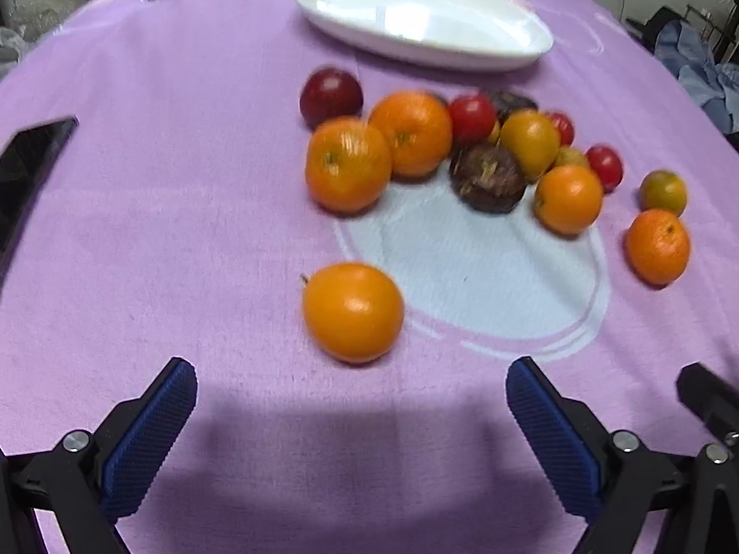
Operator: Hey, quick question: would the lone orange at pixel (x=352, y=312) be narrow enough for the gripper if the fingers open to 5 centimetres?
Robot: Yep
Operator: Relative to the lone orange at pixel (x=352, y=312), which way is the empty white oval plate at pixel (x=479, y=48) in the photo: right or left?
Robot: Right
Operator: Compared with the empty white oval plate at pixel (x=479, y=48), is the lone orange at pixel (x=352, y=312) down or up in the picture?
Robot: Down
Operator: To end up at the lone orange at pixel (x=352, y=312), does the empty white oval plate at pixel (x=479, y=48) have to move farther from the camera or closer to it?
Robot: Closer
